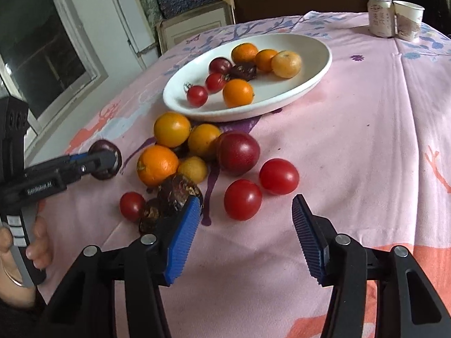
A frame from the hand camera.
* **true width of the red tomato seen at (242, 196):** 3cm.
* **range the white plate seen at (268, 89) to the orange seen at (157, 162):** 17cm.
